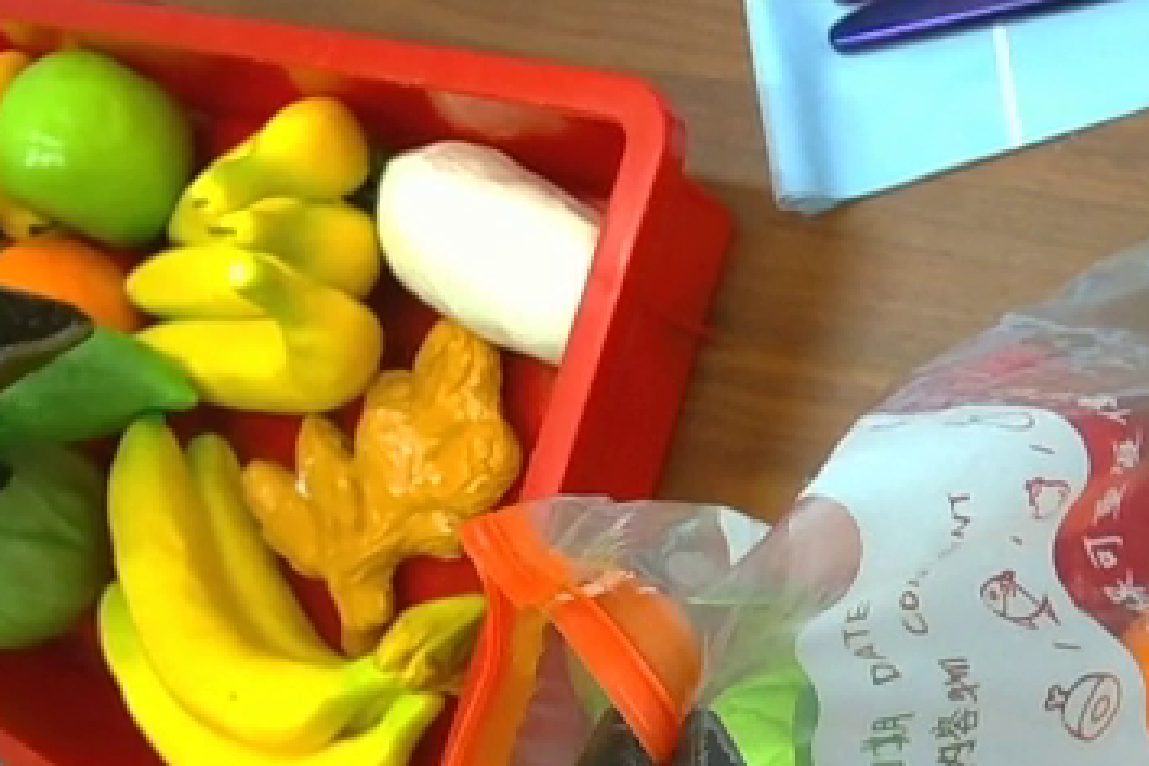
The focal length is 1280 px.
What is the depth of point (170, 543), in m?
0.468
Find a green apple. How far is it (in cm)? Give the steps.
Location: (86, 137)
Edge pixels: (54, 219), (128, 71)
Span in the image = √((128 - 54)² + (219 - 71)²) = 165 px
Actual span ≈ 6.7 cm
Depth = focal length · actual span / span in the image = 1280 · 6.7 / 165 = 52.0 cm
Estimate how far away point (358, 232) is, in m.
0.449
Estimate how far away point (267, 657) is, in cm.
44.7
